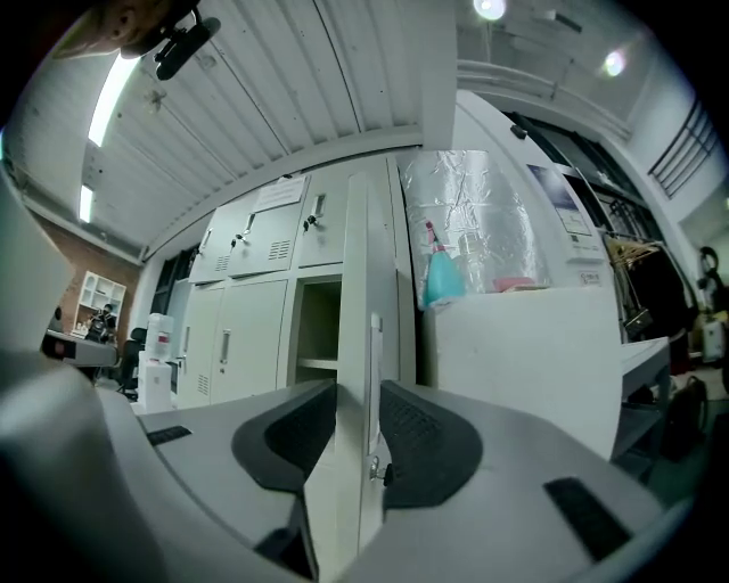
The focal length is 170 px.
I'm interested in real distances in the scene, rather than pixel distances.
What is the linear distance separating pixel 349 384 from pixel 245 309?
489 millimetres

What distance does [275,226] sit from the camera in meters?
0.526

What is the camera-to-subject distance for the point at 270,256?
489mm

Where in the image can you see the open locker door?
[355,285]

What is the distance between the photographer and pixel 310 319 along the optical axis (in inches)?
19.28

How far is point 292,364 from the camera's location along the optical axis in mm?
390

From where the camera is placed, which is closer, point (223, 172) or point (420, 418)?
point (420, 418)

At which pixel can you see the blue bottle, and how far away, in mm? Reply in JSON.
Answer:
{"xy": [442, 279], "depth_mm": 360}

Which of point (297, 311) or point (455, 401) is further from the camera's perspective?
point (297, 311)

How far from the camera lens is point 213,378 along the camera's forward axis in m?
0.418

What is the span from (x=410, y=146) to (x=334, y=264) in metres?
1.471

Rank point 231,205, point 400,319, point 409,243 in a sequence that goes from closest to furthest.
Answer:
point 400,319
point 409,243
point 231,205

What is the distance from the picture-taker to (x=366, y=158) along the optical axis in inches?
21.33

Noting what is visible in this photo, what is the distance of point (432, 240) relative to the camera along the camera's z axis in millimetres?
403

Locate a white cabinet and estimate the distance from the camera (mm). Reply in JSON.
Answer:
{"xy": [513, 364], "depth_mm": 219}

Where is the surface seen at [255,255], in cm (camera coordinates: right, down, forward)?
(-34.4, -13.2, 50.4)

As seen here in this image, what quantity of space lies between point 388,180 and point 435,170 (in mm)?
243

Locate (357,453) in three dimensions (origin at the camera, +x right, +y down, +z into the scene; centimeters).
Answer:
(-0.3, 11.5, 9.9)

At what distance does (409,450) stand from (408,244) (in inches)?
15.95

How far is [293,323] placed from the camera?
0.414 meters
